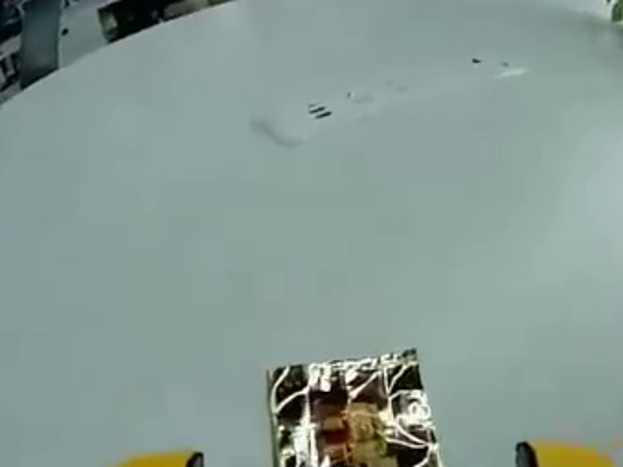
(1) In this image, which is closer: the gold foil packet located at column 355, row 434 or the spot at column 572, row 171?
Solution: The gold foil packet located at column 355, row 434
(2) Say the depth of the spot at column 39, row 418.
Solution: 5.7 inches
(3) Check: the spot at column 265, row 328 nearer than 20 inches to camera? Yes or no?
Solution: Yes
